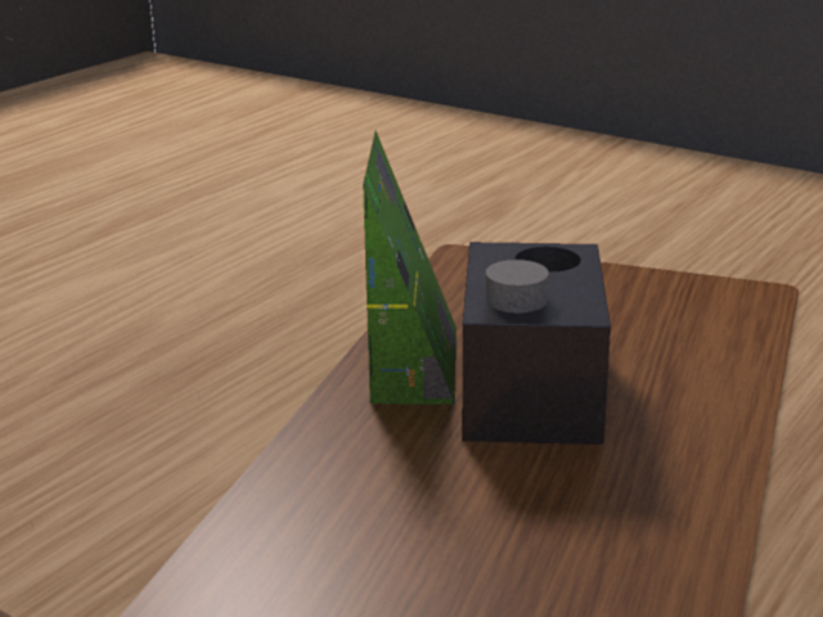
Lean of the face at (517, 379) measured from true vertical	0 degrees
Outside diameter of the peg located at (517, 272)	3.4cm
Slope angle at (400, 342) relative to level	90 degrees
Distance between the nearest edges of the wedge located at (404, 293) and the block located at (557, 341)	0.5cm
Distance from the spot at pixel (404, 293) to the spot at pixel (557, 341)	9.3cm
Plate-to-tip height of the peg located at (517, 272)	1.6cm
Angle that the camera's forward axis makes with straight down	65 degrees
